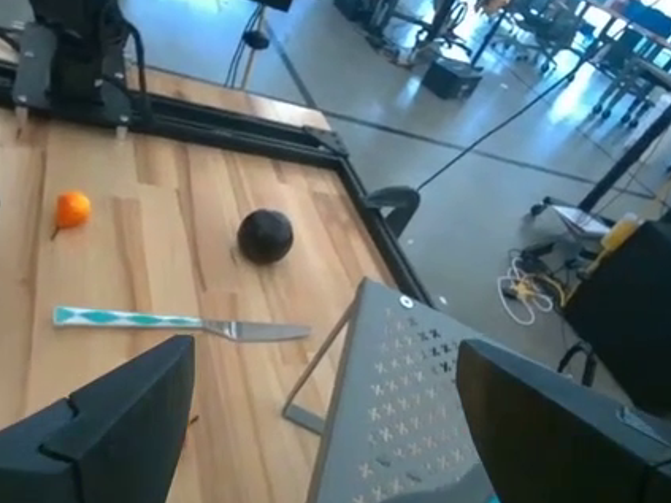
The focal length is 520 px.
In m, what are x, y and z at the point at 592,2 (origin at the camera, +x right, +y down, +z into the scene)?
(2.249, -2.193, 4.800)

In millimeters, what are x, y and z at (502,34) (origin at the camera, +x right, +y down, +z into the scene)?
(1626, -2141, 5292)

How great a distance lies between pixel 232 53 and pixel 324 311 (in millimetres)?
3129

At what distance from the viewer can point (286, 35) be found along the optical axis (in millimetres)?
4073

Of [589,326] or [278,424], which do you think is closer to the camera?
[278,424]

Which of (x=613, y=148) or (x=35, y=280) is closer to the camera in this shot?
(x=35, y=280)

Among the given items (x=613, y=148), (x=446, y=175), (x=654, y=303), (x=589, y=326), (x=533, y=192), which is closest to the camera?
(x=654, y=303)

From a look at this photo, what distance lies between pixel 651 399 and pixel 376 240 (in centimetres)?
210.1

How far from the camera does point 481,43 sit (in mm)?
5155

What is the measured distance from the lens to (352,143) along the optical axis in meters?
3.08

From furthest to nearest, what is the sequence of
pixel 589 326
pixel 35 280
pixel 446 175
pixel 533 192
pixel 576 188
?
pixel 576 188
pixel 533 192
pixel 446 175
pixel 589 326
pixel 35 280

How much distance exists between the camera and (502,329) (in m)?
2.28

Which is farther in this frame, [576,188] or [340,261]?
[576,188]

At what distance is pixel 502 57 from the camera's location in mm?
5473

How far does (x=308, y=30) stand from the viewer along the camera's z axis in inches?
172.52

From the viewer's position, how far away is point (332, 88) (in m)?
3.63

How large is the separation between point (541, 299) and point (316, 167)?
7.075 ft

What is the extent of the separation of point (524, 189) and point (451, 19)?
88.72 inches

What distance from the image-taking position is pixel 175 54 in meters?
2.92

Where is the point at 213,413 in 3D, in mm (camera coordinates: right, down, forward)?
(-95, 126, 388)

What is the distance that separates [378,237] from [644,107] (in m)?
5.64

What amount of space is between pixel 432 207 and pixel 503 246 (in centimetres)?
43.9

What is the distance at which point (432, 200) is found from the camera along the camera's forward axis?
2.94 m
